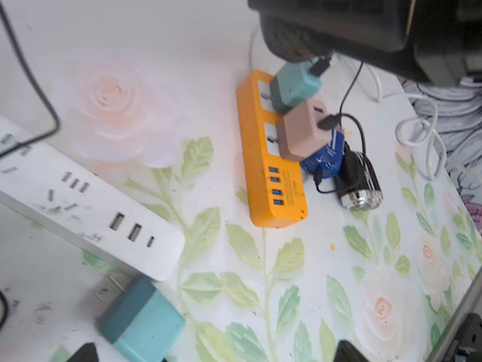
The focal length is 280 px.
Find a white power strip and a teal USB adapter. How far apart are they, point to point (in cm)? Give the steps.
White power strip: at (68, 199), depth ≈ 19.0 cm
Teal USB adapter: at (144, 326), depth ≈ 18.7 cm
Difference across the image ≈ 9.3 cm
Depth difference = 19.0 - 18.7 = 0.3 cm
Total distance = sqrt(difference across the image^2 + depth difference^2) = sqrt(9.3^2 + 0.3^2) = 9.3 cm
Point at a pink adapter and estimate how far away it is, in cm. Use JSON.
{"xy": [304, 138], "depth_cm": 26.8}
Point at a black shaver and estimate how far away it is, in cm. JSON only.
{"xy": [359, 186], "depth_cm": 34.6}
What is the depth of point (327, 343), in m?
0.285
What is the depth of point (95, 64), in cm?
26.0
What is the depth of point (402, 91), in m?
0.563
